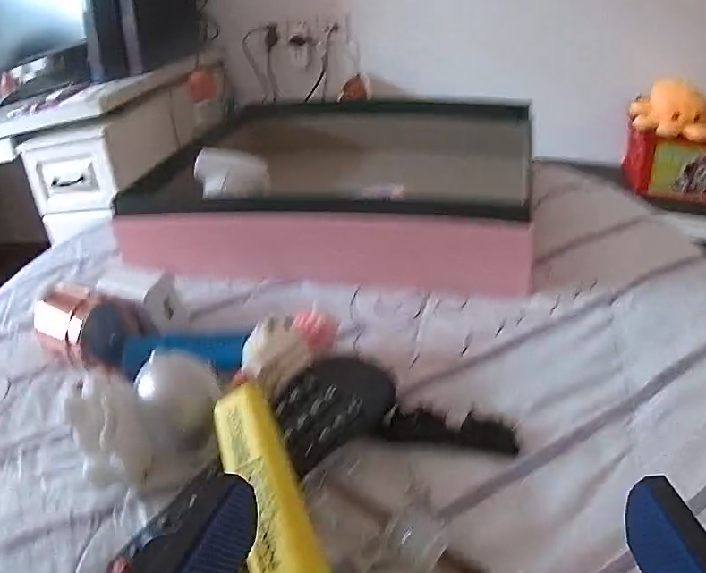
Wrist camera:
is the yellow highlighter near (279, 532) further away than 10 cm from cam Answer: yes
is the orange plush near (682, 112) further away than 50 cm from cam Answer: yes
is point (285, 567) further away than 8 cm from cam Answer: yes
is point (276, 257) further away than 23 cm from cam Answer: yes
is point (520, 443) further away than 10 cm from cam Answer: yes
is point (92, 422) further away than 50 cm from cam Answer: no
Compute the depth of point (687, 174) in camera coordinates. Use cm. Leave out the unit. Answer: 106.7
checking depth order, point (96, 243) or point (209, 349) nearer the camera? Answer: point (209, 349)
